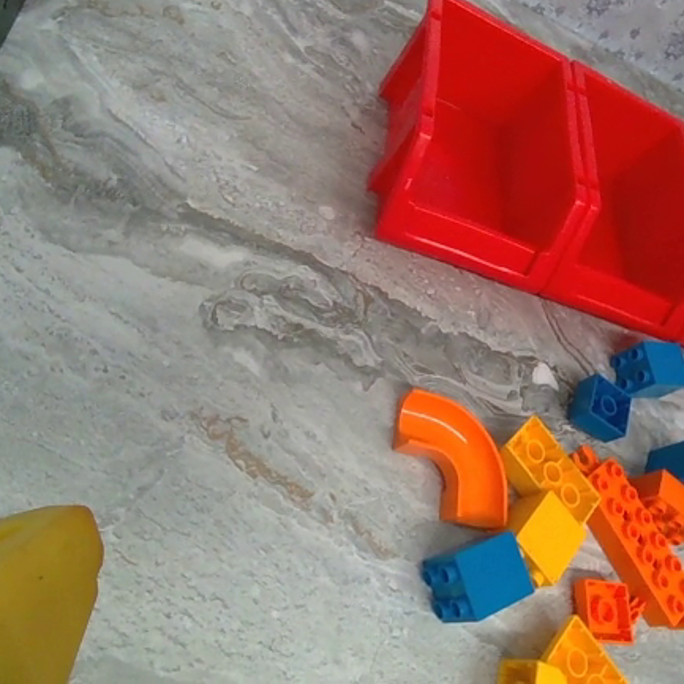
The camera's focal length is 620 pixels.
1. Suppose the blue block at (476, 580) gets bumped leftward in the photo. Does that move it toward the centre?
yes
2. If objects were handed over in order from the top of the image to the bottom, which of the orange curved brick at (438, 430) or the blue block at (476, 580) would be handed over first?
the orange curved brick
